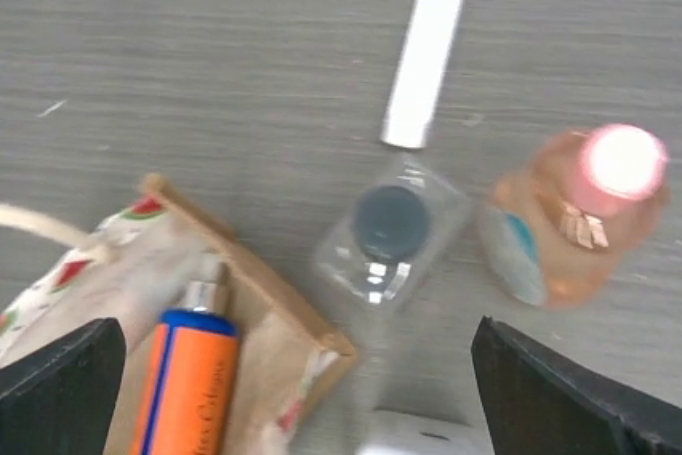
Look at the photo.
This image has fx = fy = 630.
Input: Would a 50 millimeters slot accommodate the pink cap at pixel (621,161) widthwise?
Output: yes
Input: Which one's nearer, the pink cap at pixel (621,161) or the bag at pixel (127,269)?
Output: the pink cap
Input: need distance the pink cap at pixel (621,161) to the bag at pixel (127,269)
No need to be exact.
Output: 28 centimeters
